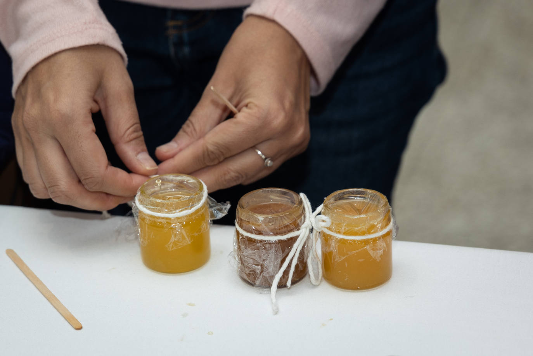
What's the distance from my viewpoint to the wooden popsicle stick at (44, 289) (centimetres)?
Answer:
Close to 43.0 cm.
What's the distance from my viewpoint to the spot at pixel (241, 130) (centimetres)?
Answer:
Close to 47.2 cm.
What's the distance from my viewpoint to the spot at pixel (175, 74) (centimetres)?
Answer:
Close to 56.8 cm.
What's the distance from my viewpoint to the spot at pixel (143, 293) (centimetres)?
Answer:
Close to 42.7 cm.
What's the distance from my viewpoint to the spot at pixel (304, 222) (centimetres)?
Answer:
Close to 42.1 cm.
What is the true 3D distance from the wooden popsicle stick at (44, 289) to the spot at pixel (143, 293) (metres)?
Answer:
Just about 0.054 m.
